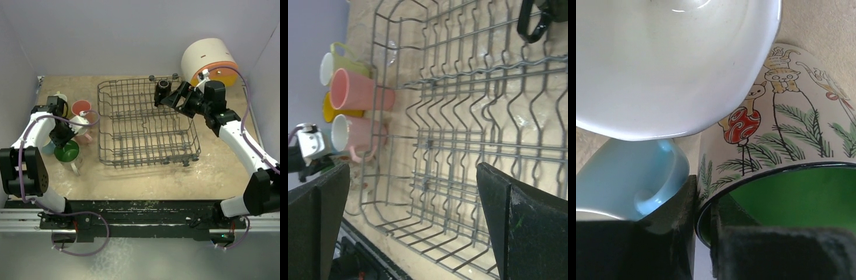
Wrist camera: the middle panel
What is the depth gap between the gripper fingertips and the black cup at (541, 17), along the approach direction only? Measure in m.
~0.216 m
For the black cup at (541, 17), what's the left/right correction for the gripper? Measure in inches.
6.3 in to the right
